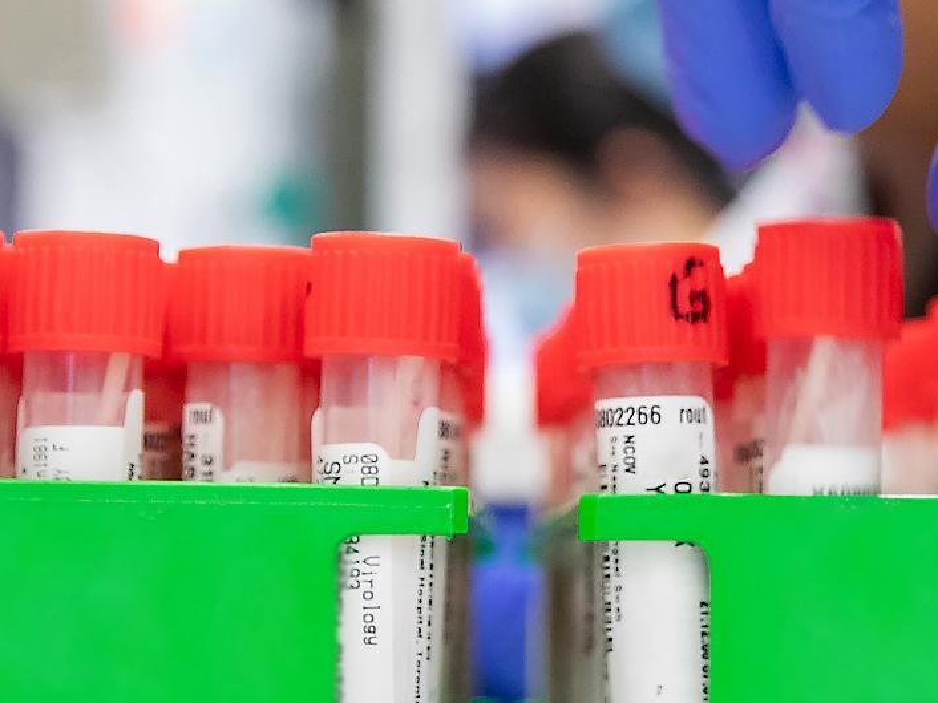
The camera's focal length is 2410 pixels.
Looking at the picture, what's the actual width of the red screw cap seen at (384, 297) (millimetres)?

Approximately 14 mm.

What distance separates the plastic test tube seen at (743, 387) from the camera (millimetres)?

Approximately 297 mm.

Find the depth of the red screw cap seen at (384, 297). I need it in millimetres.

Approximately 279 mm.

